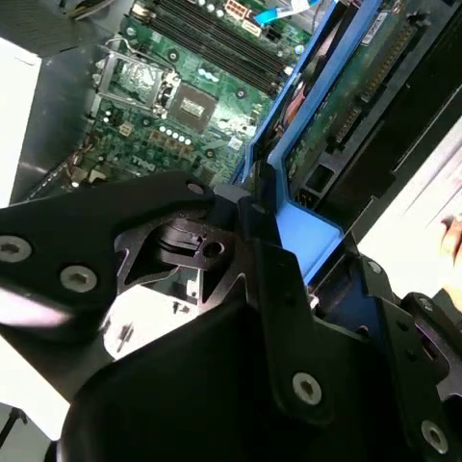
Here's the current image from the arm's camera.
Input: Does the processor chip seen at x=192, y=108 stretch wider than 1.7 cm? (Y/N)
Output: Y
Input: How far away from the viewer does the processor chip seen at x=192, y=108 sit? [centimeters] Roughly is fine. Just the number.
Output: 40
